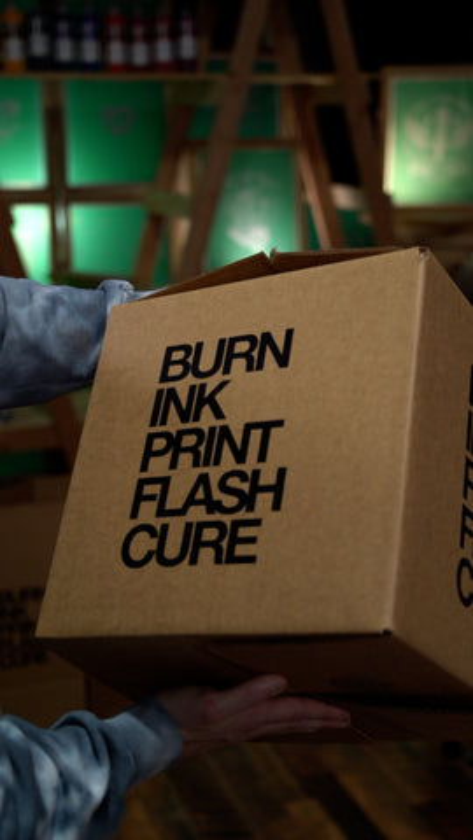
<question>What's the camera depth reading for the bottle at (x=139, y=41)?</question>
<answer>About 4.55m.</answer>
